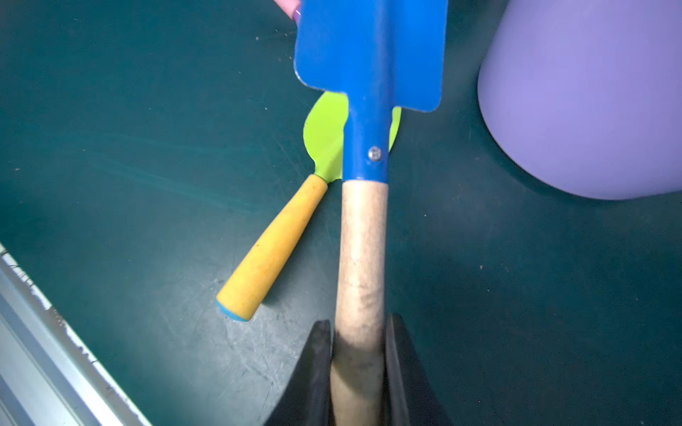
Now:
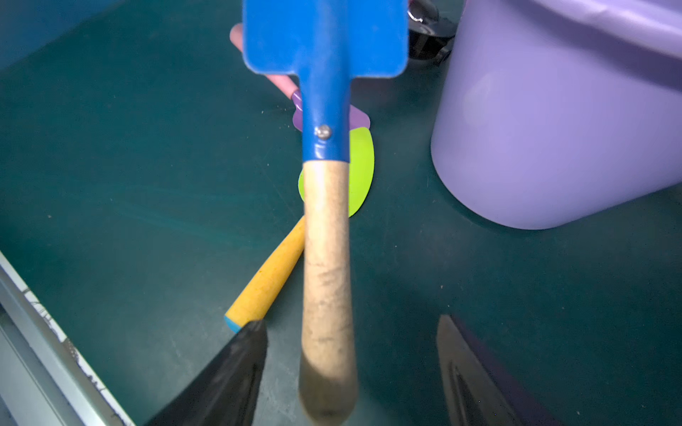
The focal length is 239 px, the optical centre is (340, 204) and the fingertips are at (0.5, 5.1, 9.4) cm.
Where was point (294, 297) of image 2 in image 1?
[300, 271]
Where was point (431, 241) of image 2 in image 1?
[470, 210]
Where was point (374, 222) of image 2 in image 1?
[398, 183]
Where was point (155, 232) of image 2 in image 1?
[137, 190]
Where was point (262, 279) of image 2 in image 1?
[260, 255]
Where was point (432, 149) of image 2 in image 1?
[479, 93]
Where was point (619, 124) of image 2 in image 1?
out of view
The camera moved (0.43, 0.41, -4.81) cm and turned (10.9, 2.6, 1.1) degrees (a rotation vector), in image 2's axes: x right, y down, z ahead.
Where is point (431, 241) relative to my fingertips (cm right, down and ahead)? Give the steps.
In image 1: (470, 210)
Lens distortion: small
Corrected for the turn = (470, 210) rotated by (-10.9, -2.6, -1.1) degrees = (459, 253)
Disparity in x = 459 - 431 = 28 px
Pixels from centre = 459 - 340 = 119 px
Depth = (focal length * move right - pixels from centre * move ahead) / disparity = (239 * 0.43 - 119 * (-4.81)) / 28 = (102.77 - (-572.39)) / 28 = 675.16 / 28 = 24.1 cm
Right of the camera ~ 9.1 cm
Down from the camera ~ 3.5 cm
From the fingertips = (right, down, depth) - fingertips = (9.1, 3.5, 24.1) - (0.5, 5.1, 9.4) = (8.6, -1.6, 14.7) cm
Would closing now pinch that exact spot? no
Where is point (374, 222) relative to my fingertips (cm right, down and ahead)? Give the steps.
In image 1: (398, 183)
Lens distortion: small
Corrected for the turn = (398, 183) rotated by (-10.9, -2.6, -1.1) degrees = (387, 228)
Disparity in x = 387 - 374 = 13 px
Pixels from centre = 387 - 340 = 47 px
Depth = (focal length * move right - pixels from centre * move ahead) / disparity = (239 * 0.43 - 47 * (-4.81)) / 13 = (102.77 - (-226.07)) / 13 = 328.84 / 13 = 25.3 cm
Right of the camera = (x - centre x) * depth / focal length = (374 - 340) * 25.3 / 239 = 3.6 cm
Down from the camera = (y - centre y) * depth / focal length = (222 - 204) * 25.3 / 239 = 1.9 cm
From the fingertips = (right, down, depth) - fingertips = (3.6, 1.9, 25.3) - (0.5, 5.1, 9.4) = (3.1, -3.2, 15.9) cm
Would closing now pinch that exact spot? no
